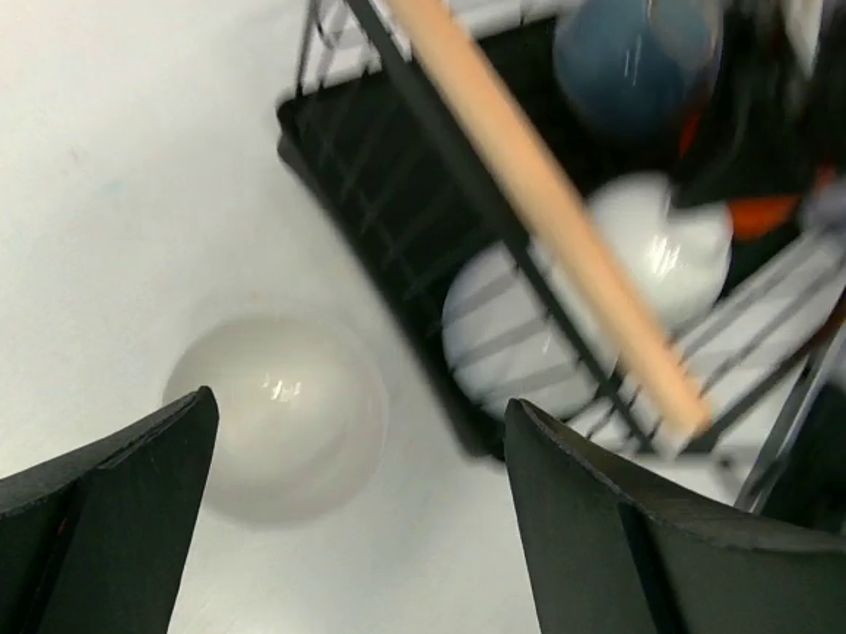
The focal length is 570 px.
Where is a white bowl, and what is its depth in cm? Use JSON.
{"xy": [298, 387], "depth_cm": 34.1}
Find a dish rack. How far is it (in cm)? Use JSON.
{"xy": [373, 139], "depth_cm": 41.6}
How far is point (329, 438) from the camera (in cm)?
34.0
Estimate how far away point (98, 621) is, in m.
0.089
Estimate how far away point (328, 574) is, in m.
0.362
